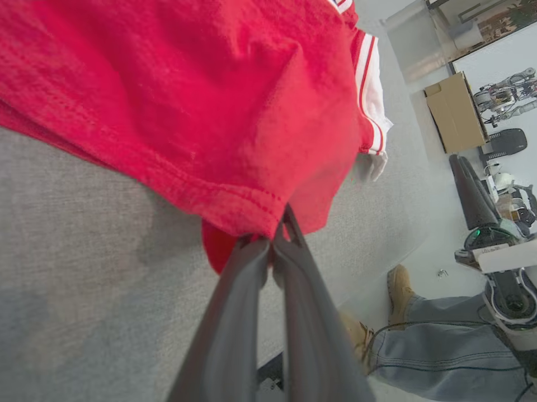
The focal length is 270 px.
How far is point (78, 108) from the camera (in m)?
0.13
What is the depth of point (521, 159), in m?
3.27
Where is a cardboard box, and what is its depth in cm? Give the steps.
Position in the image: (449, 96)
Endpoints: (442, 80), (468, 148)
Size in pixels = √((468 − 442)² + (148 − 80)²) = 73 px
Actual size ≈ 61.1 cm
Depth = focal length × actual size / size in pixels = 270 × 61.1 / 73 = 226.0 cm
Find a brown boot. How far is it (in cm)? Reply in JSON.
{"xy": [399, 281], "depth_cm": 102.8}
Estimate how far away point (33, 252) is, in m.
0.11
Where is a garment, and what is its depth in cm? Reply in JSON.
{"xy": [208, 95], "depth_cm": 15.3}
